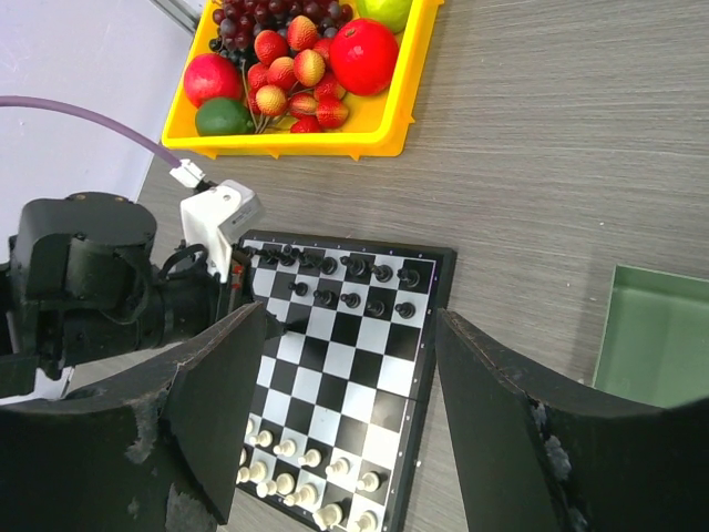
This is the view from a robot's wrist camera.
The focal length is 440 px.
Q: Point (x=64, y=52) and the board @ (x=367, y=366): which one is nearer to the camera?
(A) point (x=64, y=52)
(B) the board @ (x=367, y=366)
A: B
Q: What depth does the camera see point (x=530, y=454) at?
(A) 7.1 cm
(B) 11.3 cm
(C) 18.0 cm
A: A
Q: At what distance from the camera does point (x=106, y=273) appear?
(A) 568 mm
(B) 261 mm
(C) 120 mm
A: B
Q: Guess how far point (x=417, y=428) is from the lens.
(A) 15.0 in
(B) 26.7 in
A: A
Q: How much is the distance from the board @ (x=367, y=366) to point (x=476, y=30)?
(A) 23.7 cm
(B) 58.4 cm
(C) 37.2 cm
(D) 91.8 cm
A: C
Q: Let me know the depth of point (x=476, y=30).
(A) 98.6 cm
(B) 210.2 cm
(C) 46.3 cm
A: C
